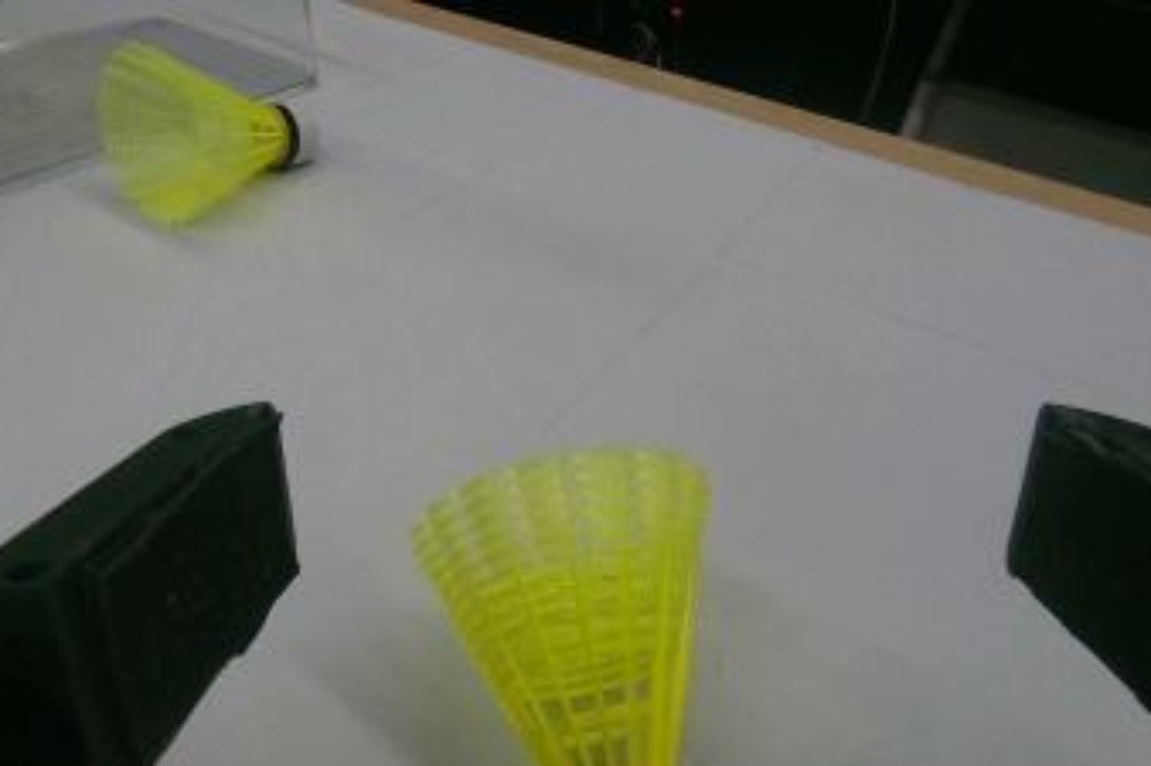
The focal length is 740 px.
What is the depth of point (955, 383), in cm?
25.9
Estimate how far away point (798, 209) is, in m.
0.34
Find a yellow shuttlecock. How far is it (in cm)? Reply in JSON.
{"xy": [195, 137], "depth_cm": 28.5}
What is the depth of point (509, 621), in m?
0.13
